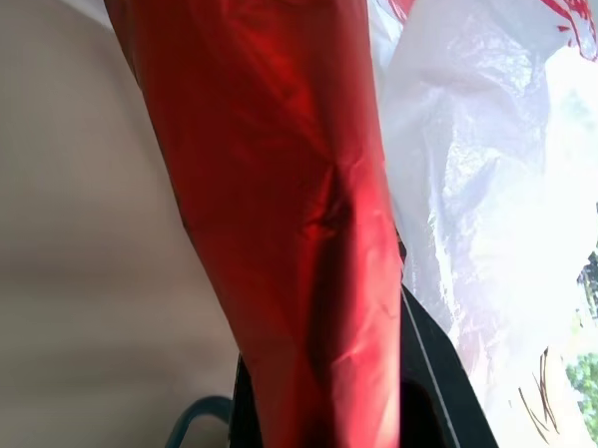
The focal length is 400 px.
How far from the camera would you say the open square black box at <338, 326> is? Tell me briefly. There isn't an open square black box in this view.
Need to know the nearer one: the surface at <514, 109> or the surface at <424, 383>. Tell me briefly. The surface at <424, 383> is closest.
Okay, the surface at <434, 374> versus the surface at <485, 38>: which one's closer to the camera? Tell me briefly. Should be the surface at <434, 374>.
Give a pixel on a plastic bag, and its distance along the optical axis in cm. <492, 184>, 17.3 centimetres
